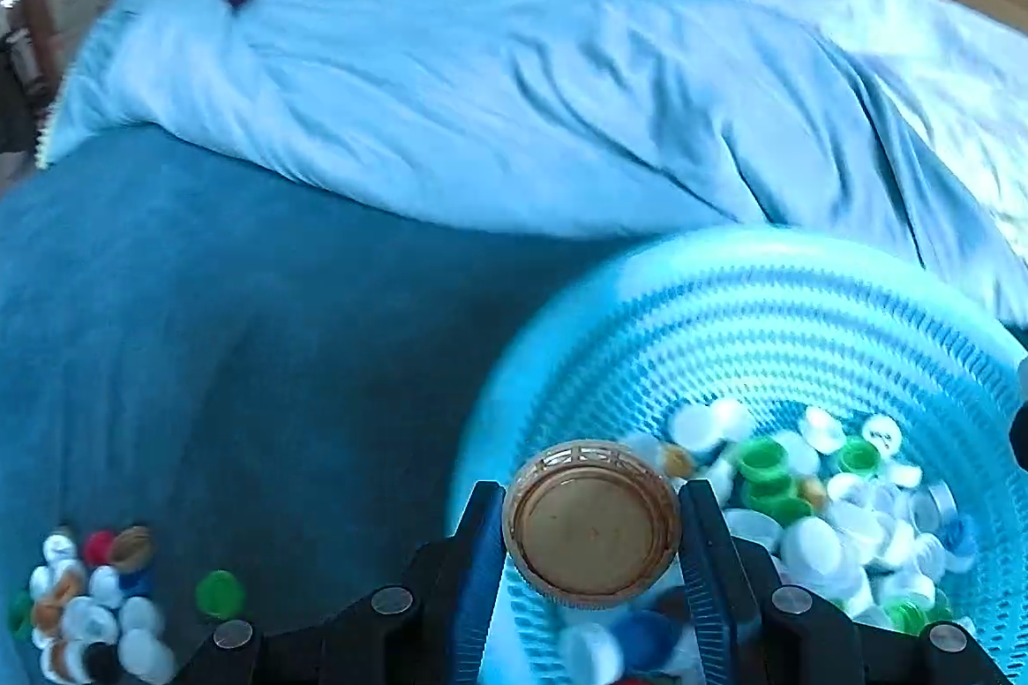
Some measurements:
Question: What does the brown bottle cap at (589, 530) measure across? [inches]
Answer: Probably around 1.5 in.

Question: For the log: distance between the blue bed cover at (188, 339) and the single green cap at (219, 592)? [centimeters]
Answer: roughly 25.4 cm

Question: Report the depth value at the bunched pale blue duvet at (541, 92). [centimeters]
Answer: The depth is 51.0 cm.

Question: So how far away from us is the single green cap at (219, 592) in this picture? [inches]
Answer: 9.9 in.

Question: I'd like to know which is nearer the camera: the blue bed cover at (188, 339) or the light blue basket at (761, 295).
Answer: The light blue basket is nearer the lens.

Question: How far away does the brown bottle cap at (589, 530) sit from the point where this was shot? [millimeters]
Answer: About 111 mm.

